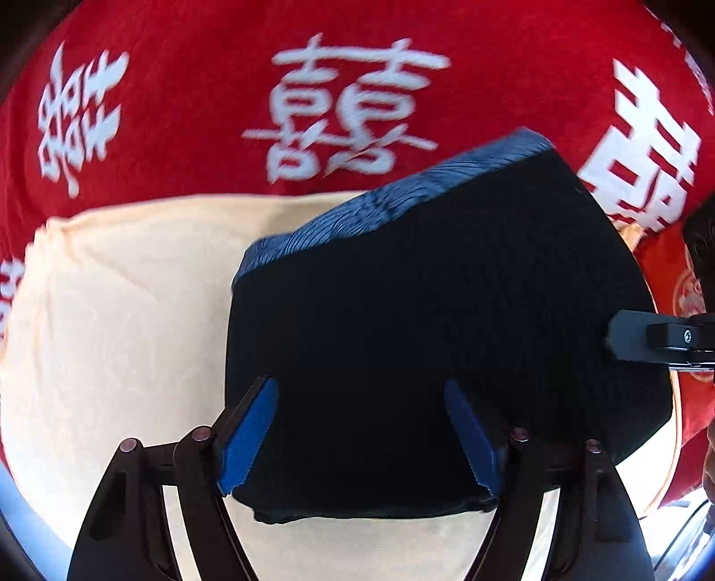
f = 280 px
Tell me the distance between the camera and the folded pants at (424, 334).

The distance between the lens and the folded pants at (424, 334) is 11.7 cm.

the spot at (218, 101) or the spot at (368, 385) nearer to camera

Of the spot at (218, 101) and the spot at (368, 385), the one in front from the camera's view is the spot at (368, 385).

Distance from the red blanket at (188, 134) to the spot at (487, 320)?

The spot at (487, 320) and the red blanket at (188, 134) are 25.7 cm apart.

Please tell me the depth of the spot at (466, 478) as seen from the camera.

The estimated depth of the spot at (466, 478) from the camera is 9.0 cm.

